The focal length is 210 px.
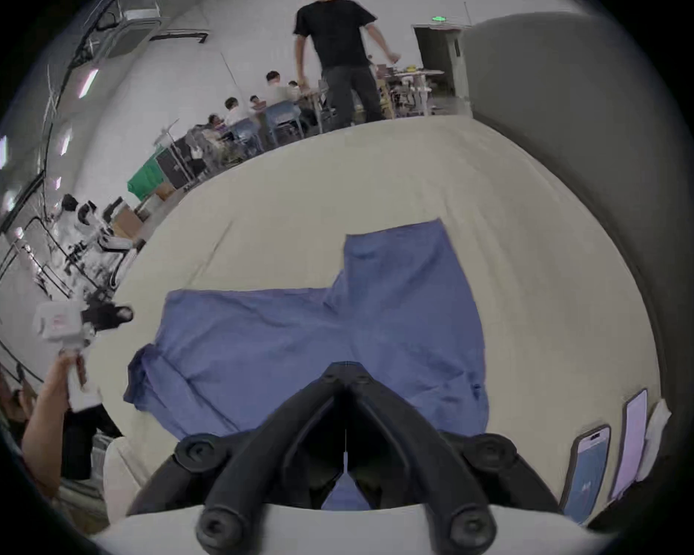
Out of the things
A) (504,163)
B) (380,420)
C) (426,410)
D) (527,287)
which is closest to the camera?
(380,420)

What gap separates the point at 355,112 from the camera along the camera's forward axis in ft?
6.90

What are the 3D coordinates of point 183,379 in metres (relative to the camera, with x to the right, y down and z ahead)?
(-0.301, 0.188, 0.281)

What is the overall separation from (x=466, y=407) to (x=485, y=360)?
0.201 feet

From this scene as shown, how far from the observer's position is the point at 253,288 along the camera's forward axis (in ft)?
1.24

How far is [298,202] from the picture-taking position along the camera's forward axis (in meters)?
0.53

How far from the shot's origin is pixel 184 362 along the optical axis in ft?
0.99

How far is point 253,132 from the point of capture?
2613 mm

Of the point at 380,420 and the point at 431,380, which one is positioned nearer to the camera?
the point at 380,420

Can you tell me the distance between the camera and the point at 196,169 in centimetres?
391.2

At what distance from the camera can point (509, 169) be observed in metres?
0.41

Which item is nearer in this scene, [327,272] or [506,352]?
[506,352]

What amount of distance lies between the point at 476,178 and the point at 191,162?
5.83m

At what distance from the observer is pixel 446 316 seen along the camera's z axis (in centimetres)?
25.2

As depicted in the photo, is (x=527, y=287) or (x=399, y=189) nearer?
(x=527, y=287)

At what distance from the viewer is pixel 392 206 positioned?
0.42 meters

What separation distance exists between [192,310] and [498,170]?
0.83 metres

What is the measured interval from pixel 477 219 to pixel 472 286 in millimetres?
154

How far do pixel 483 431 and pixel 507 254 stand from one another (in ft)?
0.86

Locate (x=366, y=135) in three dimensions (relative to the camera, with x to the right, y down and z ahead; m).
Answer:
(0.088, -0.621, 0.788)

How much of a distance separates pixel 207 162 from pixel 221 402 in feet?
13.50

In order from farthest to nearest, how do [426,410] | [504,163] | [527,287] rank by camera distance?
1. [504,163]
2. [527,287]
3. [426,410]

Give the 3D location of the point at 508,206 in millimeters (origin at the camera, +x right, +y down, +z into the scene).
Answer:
(333, -147, 338)
